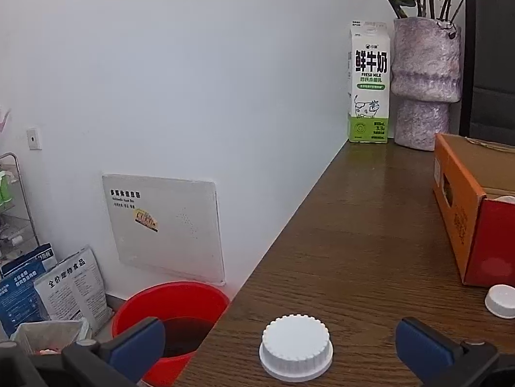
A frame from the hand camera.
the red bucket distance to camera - 102 cm
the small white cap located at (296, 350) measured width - 4 cm
